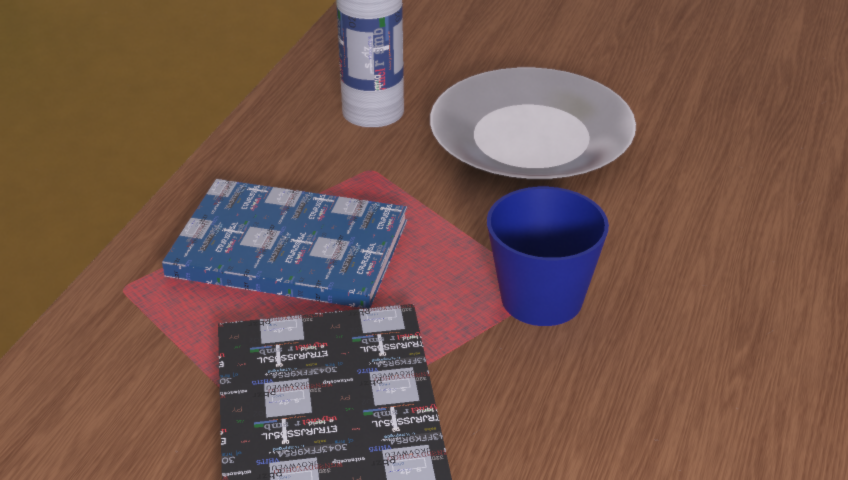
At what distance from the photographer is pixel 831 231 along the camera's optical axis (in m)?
1.041

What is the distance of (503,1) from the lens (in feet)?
4.502

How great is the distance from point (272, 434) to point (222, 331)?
11.4 centimetres

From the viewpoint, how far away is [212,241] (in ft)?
3.310

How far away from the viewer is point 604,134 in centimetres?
114.2

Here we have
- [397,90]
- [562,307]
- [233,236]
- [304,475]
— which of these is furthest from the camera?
[397,90]

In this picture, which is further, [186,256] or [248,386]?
[186,256]

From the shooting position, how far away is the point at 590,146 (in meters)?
1.134

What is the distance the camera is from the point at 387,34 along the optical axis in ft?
3.659

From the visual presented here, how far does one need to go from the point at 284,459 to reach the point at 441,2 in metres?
0.695

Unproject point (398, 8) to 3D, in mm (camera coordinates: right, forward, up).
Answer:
(-23, 1112, 209)

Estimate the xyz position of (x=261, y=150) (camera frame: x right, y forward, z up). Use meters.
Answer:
(-0.151, 1.141, 0.083)

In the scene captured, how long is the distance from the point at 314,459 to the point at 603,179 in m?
0.417

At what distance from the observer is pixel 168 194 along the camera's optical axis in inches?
42.78

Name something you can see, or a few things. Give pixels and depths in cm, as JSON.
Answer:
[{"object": "cup", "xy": [546, 235], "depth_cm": 97.8}, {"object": "book", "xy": [288, 243], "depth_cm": 100.7}]

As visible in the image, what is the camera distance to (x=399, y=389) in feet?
2.864

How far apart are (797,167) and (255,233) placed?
492mm

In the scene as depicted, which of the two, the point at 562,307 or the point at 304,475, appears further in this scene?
the point at 562,307
